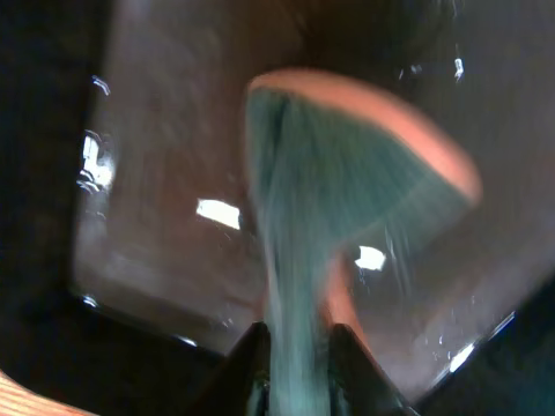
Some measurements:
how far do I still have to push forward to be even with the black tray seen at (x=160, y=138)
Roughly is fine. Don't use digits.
five centimetres
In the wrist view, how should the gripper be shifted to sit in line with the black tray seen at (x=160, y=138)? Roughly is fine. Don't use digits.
five centimetres left, then four centimetres up
